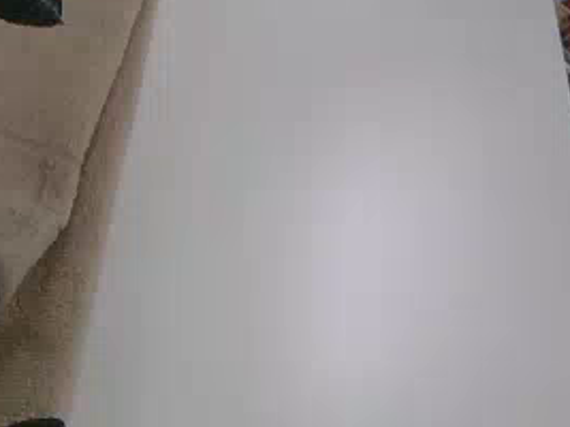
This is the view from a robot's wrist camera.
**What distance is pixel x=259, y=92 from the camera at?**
46.3 cm.

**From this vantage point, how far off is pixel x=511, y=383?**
47.7 cm.

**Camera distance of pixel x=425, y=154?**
52.2 cm.

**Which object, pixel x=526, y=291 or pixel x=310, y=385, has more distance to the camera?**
Pixel x=526, y=291.

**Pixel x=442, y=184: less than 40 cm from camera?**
No.

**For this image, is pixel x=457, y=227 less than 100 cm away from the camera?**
Yes.

